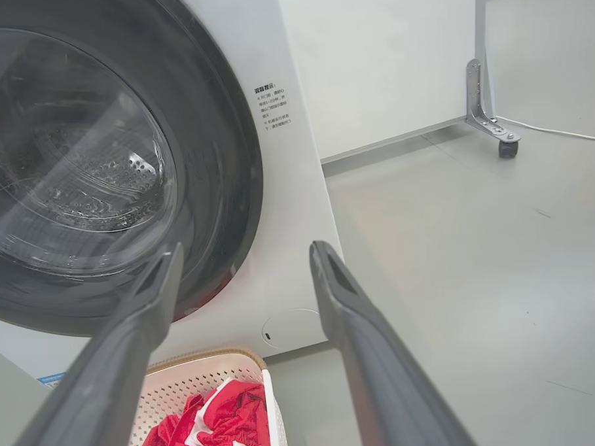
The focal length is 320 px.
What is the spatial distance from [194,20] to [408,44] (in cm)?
79.4

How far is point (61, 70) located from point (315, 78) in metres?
0.72

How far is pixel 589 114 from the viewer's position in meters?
1.01

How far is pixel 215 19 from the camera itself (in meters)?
0.32

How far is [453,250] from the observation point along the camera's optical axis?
0.74m

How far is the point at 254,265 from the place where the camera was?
18.85 inches

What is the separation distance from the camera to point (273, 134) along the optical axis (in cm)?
38.5

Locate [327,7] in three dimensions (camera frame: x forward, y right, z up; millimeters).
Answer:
(844, 73, 538)

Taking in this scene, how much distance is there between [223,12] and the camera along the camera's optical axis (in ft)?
1.03

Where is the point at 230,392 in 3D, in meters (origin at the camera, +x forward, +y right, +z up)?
(0.471, -0.102, -0.261)

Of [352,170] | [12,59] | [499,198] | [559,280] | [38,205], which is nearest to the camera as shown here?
[12,59]

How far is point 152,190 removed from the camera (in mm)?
413

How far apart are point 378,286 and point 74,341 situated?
59.3 cm

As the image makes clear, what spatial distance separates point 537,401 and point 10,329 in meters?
0.81

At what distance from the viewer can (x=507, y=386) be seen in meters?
0.49

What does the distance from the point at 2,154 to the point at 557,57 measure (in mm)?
1811

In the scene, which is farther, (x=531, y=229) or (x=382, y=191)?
(x=382, y=191)

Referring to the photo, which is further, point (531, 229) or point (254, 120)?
point (531, 229)

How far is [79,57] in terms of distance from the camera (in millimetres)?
306

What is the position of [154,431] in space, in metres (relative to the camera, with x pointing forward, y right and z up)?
(0.486, -0.235, -0.348)

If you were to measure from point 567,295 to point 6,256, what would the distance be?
890mm

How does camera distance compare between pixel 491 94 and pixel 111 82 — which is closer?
pixel 111 82

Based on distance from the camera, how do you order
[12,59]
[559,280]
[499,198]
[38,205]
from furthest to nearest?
[499,198], [559,280], [38,205], [12,59]
